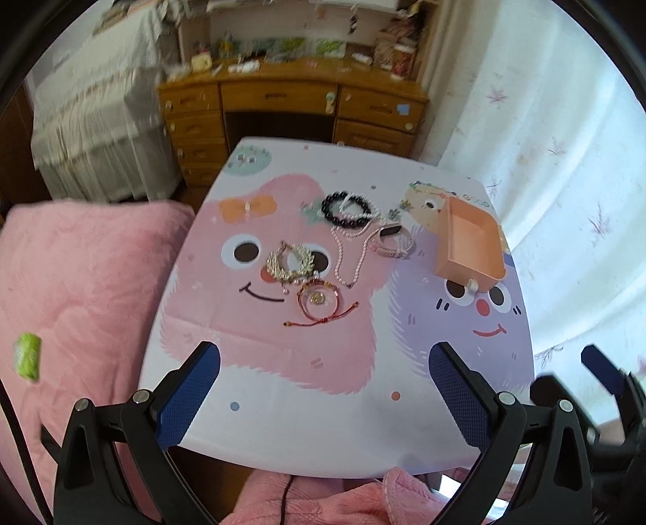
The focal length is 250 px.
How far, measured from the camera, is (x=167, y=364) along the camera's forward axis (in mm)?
291

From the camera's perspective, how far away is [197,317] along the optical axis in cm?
33.0

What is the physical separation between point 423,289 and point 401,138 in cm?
80.4

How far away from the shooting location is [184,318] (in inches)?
12.87

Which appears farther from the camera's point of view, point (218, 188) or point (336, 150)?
point (336, 150)

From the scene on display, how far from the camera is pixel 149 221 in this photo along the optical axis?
562 millimetres

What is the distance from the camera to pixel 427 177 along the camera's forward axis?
0.537 metres

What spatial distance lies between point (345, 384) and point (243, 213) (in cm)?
33.3

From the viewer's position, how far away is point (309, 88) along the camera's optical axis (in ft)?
2.478

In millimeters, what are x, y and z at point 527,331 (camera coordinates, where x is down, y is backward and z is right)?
(113, -357, 408)

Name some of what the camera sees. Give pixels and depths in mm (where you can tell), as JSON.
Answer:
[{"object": "pearl necklace", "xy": [351, 258]}, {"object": "pink watch", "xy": [393, 240], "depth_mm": 427}, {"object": "black bead bracelet", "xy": [343, 210]}, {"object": "red cord bracelet", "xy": [318, 301]}]

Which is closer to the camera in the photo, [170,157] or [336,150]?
[336,150]

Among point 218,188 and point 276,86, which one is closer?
point 218,188

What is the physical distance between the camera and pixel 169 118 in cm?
85.6

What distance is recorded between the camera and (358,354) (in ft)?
1.068

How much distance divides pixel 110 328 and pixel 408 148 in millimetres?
1217

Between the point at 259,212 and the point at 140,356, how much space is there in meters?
0.443

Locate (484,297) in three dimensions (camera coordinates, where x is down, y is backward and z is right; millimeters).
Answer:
(43, -385, 300)
